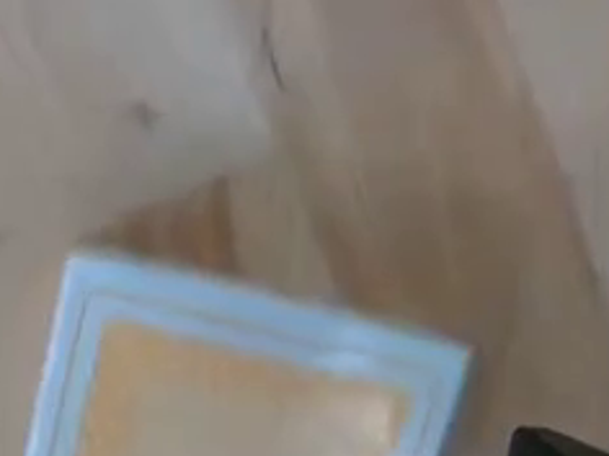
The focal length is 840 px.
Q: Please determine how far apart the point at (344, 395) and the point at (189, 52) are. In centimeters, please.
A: Best guess: 6.4 cm.
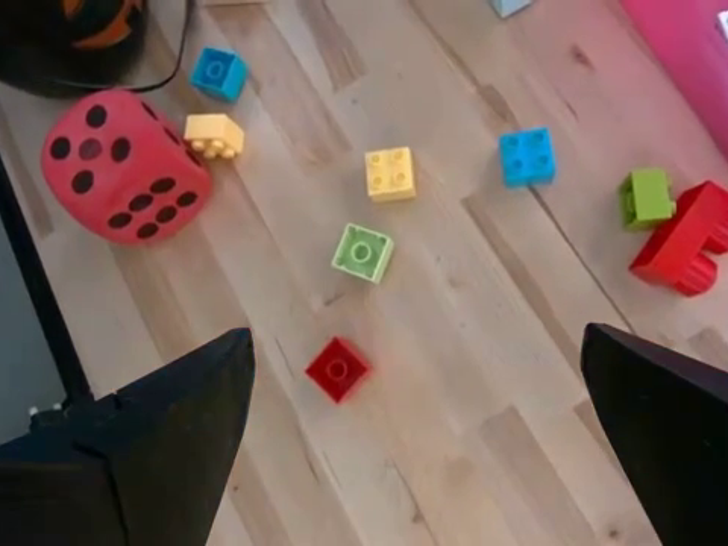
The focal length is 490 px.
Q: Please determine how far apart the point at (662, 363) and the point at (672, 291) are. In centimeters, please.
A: Best guess: 26.6 cm.
